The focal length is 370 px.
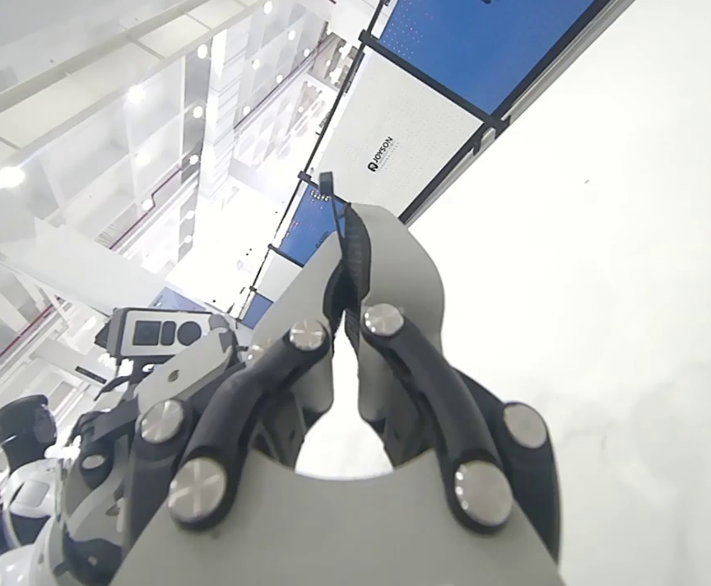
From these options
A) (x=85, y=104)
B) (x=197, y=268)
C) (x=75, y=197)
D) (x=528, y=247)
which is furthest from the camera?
(x=197, y=268)

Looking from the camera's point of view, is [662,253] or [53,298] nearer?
[662,253]

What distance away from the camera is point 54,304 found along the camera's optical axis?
4.37 m

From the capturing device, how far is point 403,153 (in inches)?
87.12

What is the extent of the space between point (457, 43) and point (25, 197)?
4143 millimetres

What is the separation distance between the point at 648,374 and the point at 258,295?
373.7 cm

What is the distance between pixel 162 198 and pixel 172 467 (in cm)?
592.1

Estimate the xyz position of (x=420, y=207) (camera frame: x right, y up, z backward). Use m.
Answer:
(0.448, 0.603, -2.442)

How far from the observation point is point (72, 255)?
3.58 meters

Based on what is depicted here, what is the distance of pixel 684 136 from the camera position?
7.30 inches

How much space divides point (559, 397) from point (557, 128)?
0.26 metres

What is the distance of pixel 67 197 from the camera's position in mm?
3964

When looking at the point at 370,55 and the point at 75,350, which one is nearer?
the point at 370,55

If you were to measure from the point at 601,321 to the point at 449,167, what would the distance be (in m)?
2.20

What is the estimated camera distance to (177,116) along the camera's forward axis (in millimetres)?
4423

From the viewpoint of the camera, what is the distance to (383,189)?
2473 millimetres

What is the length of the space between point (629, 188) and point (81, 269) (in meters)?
4.35

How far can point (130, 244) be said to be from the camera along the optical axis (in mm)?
4948

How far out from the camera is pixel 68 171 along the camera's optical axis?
3766mm

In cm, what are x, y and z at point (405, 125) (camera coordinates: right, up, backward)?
(30.5, 102.5, -206.9)

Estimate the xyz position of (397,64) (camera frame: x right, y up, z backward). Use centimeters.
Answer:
(23.0, 126.3, -181.7)

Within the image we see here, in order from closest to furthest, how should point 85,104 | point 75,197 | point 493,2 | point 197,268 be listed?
point 493,2
point 85,104
point 75,197
point 197,268

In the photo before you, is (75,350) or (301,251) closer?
(301,251)
